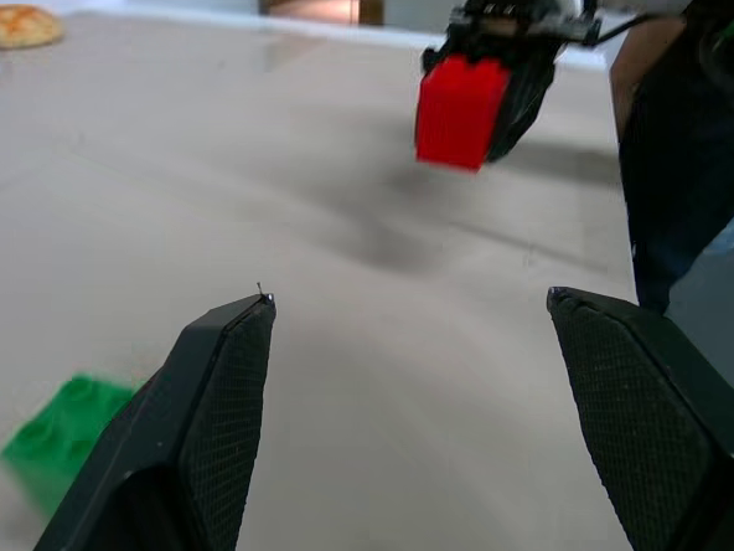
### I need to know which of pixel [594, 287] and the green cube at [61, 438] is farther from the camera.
Pixel [594, 287], it's more distant.

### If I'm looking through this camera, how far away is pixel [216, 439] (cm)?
The camera is 6.7 cm from pixel [216, 439].

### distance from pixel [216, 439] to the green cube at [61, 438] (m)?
roughly 0.093 m

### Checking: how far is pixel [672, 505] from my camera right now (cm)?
The camera is 6.2 cm from pixel [672, 505].

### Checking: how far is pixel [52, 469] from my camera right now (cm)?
About 12.6 cm from the camera.

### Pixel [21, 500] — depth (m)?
I'd estimate 0.155 m.

